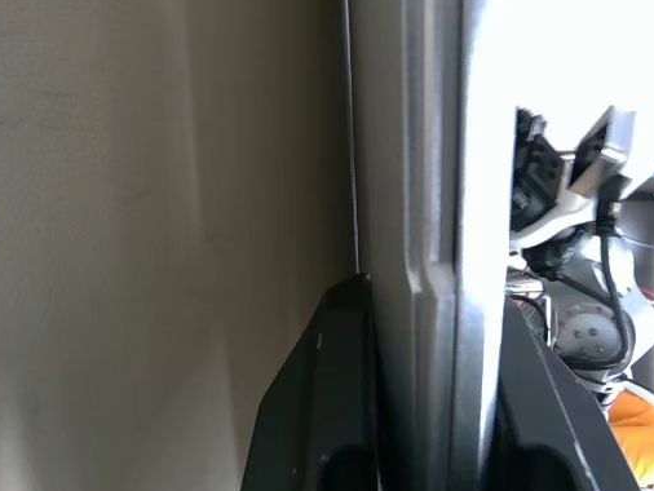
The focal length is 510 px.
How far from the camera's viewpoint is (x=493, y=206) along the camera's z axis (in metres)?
0.06

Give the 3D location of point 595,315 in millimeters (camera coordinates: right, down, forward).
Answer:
(171, 45, 313)

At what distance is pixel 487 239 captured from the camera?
0.06 metres

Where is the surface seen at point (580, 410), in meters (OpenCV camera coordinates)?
(0.033, 0.021, 0.063)

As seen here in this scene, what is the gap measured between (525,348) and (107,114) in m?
0.07

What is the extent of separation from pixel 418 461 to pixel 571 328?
0.30m

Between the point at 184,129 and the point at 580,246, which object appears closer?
the point at 184,129

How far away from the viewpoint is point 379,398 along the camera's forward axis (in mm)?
71

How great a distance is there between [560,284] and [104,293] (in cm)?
30.6

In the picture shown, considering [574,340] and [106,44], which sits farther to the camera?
[574,340]

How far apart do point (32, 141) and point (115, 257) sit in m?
0.02

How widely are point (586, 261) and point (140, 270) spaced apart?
285 millimetres

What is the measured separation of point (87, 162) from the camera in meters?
0.07

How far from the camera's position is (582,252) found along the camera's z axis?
29.5 centimetres

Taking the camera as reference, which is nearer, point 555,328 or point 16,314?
point 16,314

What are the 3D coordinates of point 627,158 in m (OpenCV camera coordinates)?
(0.145, -0.042, 0.235)

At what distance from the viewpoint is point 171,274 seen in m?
0.09

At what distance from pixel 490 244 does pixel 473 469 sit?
0.091 ft

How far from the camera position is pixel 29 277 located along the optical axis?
2.65 inches

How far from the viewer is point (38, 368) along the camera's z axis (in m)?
0.07

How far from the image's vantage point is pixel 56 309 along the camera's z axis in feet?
0.23
